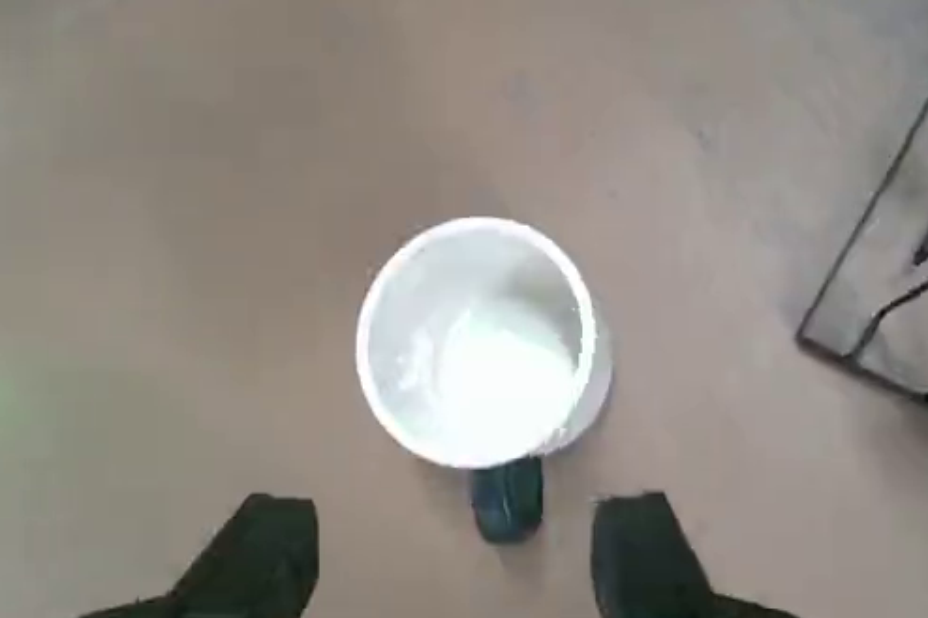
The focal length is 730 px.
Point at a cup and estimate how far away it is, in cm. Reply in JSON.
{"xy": [483, 340], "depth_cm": 36.0}
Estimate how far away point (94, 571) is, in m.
0.391
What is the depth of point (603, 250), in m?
0.359
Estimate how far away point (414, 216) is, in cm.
39.1
